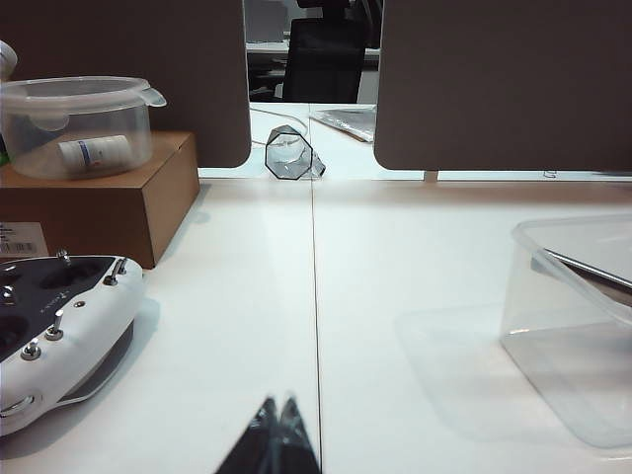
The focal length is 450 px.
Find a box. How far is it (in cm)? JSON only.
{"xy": [589, 382], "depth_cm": 34.5}
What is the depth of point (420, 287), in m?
0.457
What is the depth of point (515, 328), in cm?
36.3
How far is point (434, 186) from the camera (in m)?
0.737
